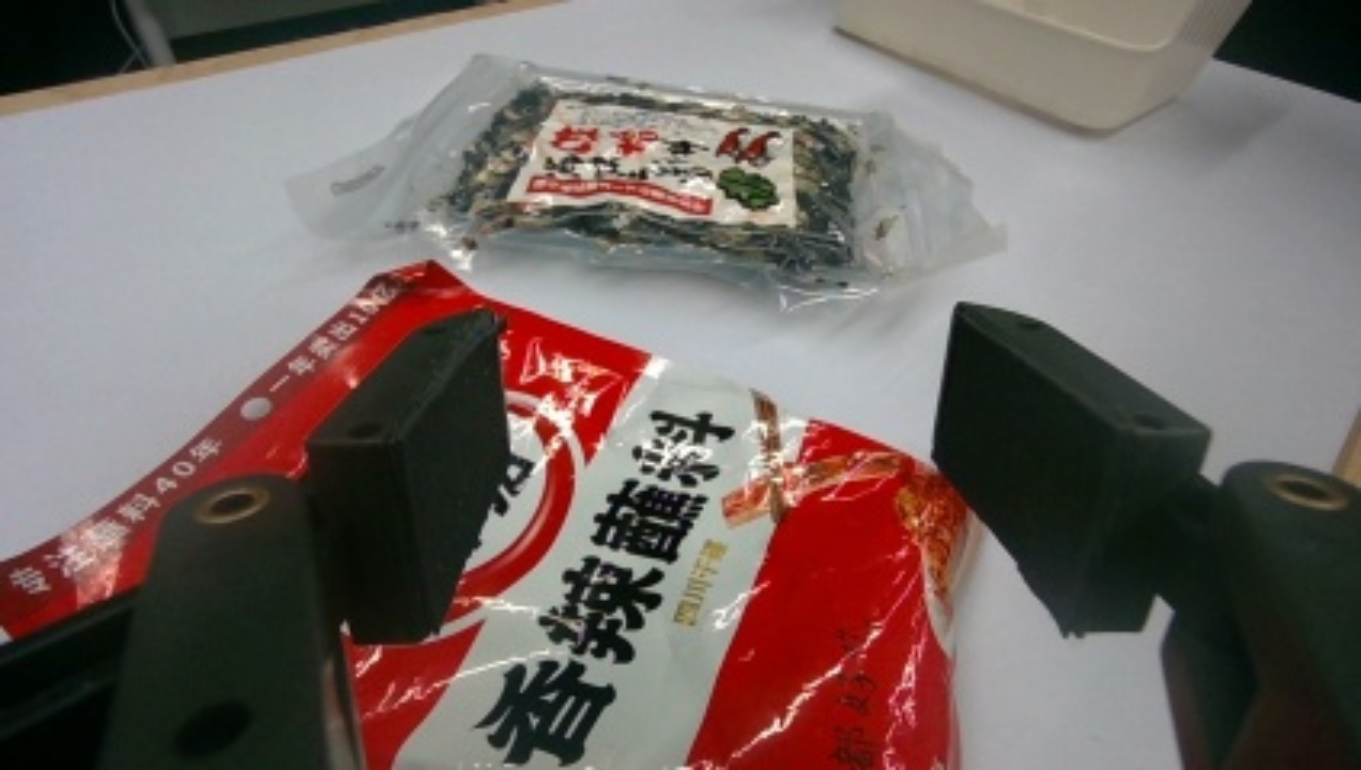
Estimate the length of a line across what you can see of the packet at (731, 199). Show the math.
Real span ≈ 27.3 cm
Opposite edges: (376, 148), (999, 238)
Span in the image = sqrt((999 - 376)^2 + (238 - 148)^2) = 629 px
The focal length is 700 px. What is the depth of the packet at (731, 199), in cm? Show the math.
Depth = focal length * real span / span in the image = 700 * 27.3 / 629 = 30.4 cm
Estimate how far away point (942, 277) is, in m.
0.295
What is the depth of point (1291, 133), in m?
0.437
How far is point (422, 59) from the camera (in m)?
0.409
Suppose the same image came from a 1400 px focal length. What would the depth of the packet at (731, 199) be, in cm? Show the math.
Depth = focal length * real span / span in the image = 1400 * 27.3 / 629 = 60.8 cm
